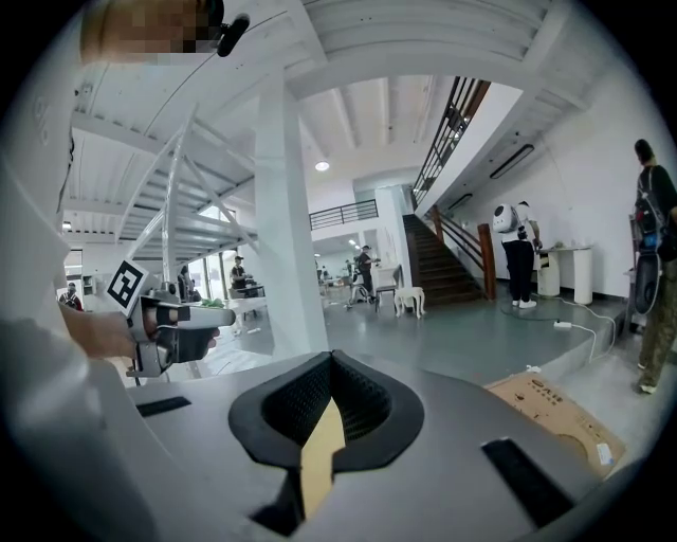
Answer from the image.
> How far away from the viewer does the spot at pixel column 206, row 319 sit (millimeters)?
Somewhere near 183 millimeters.
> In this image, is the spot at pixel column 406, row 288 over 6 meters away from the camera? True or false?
false
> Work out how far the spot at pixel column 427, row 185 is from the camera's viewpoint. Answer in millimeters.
I'd say 4419 millimeters.
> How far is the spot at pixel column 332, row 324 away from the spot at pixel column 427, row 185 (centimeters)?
Looks like 508.0 centimeters.
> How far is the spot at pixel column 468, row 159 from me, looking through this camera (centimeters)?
Around 199.8 centimeters.
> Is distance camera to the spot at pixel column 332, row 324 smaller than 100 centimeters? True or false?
false
